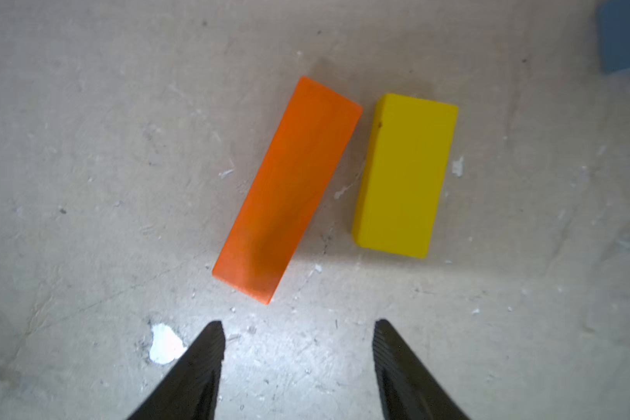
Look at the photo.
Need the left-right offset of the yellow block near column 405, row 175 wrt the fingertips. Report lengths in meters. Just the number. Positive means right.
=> +0.044
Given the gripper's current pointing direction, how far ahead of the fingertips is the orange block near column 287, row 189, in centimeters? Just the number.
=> 3.6
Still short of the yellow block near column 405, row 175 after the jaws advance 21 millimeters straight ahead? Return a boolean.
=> true
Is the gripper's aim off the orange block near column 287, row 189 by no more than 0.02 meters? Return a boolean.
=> false
